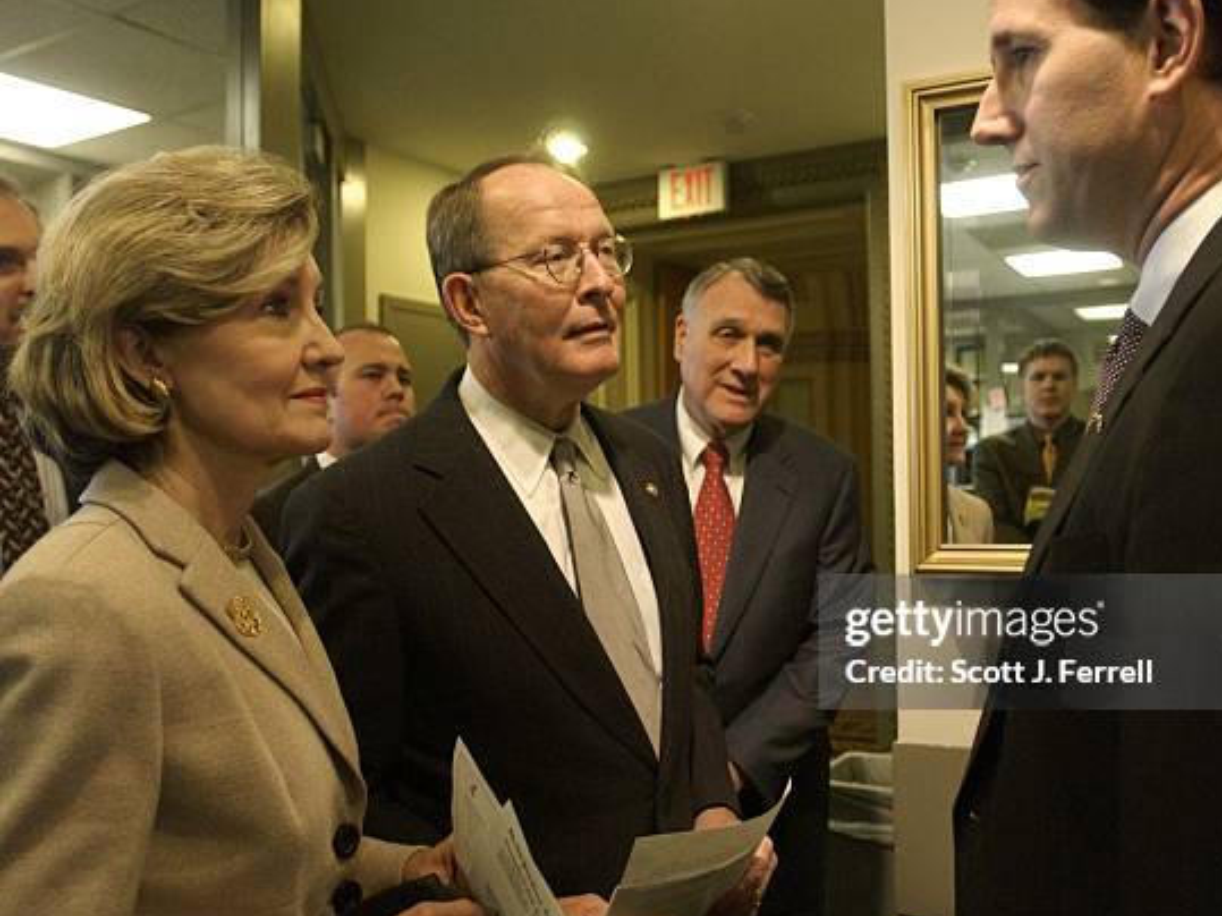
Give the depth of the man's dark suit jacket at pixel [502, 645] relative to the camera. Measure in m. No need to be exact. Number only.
1.34
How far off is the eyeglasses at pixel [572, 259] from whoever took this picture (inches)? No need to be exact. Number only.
58
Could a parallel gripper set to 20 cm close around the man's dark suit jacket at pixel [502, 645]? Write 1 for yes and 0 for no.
0
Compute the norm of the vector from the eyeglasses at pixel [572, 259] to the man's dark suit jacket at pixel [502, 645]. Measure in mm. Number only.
390
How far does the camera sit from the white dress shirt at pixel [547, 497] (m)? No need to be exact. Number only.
1.46
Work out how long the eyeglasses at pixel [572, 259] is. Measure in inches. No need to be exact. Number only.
6
